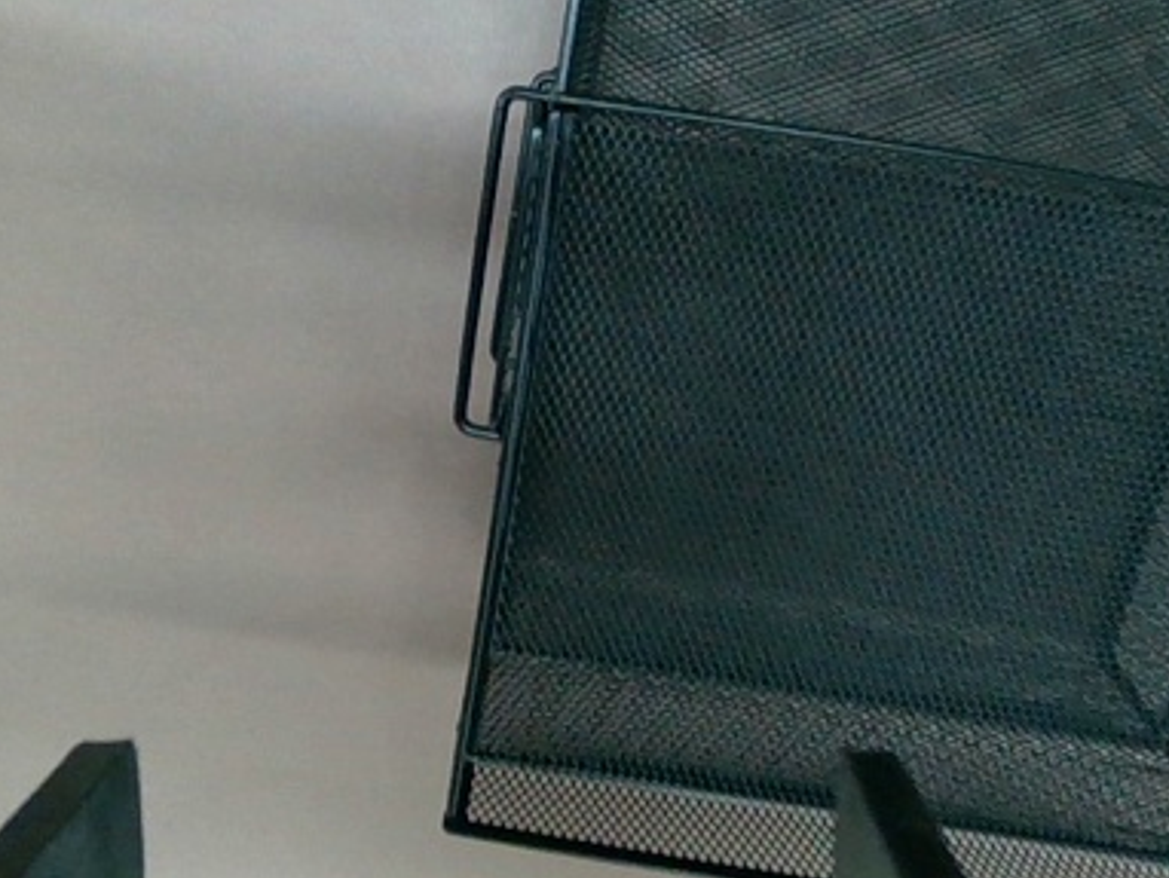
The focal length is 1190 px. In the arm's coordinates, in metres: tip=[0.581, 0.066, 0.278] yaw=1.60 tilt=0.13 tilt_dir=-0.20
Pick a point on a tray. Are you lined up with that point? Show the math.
Tray: at (512, 341)
Going straight down, the gripper lands at: (561, 324)
Gap right in the picture ≈ -0.008 m
Gap up in the picture ≈ 0.025 m
Picture right, in the arm's axes = (cos(yaw), sin(yaw)) = (cos(1.60), sin(1.60)) = (-0.029, 1.000)
Picture up, in the arm's axes = (-sin(yaw), cos(yaw)) = (-1.000, -0.029)
Move = gap right * picture right + gap up * picture up = -0.008 * (-0.029, 1.000) + 0.025 * (-1.000, -0.029) = (-0.025, -0.009) m
Goal = tip + move = (0.581, 0.066) + (-0.025, -0.009) = (0.556, 0.057) m
Length of the move = sqrt((-0.025)^2 + (-0.009)^2) = 0.027 m
Lined up (within 0.02 m)? 0.027 >= 0.02, so no
